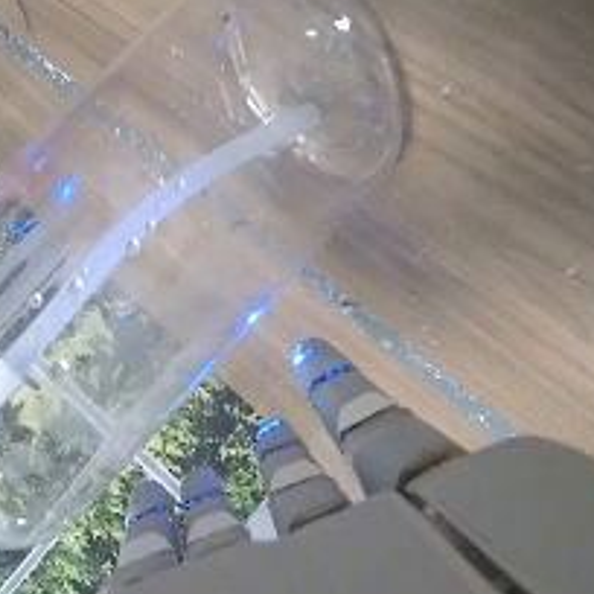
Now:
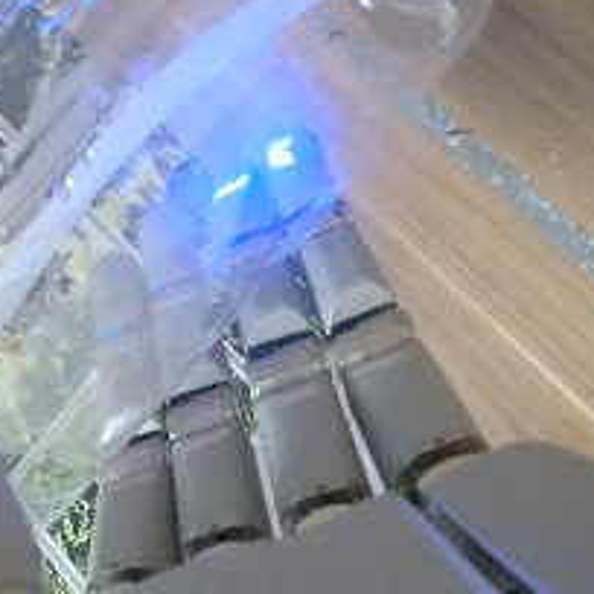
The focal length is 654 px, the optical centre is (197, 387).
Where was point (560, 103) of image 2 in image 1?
[420, 287]
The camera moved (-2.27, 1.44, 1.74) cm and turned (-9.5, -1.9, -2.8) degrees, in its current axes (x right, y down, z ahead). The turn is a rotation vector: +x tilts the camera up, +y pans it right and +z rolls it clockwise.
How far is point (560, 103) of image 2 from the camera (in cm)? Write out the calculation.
In image 1: (420, 287)
Lens distortion: small, but non-square pixels can throw off triangulation
Estimated depth ≈ 19.5 cm
